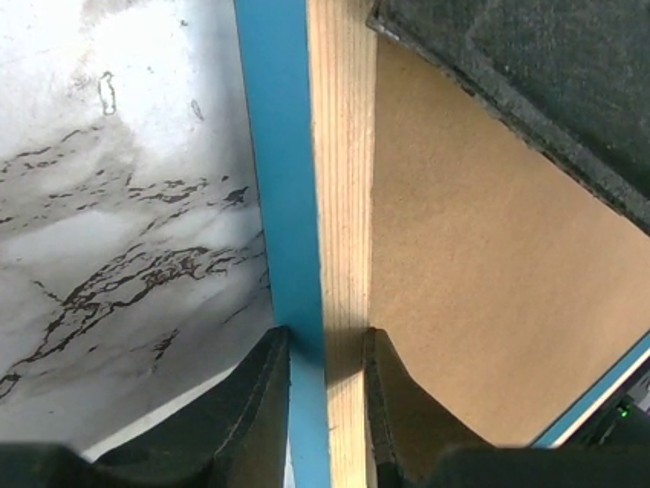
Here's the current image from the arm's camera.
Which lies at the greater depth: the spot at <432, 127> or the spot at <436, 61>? The spot at <432, 127>
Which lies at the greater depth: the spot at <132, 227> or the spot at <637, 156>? The spot at <132, 227>
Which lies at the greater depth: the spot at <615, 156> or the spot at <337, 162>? The spot at <337, 162>
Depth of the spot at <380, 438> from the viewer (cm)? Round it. About 8 cm
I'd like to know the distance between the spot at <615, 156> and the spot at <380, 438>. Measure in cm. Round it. About 5 cm
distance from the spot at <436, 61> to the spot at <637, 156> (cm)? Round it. About 3 cm
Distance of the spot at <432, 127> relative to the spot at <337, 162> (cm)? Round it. About 4 cm
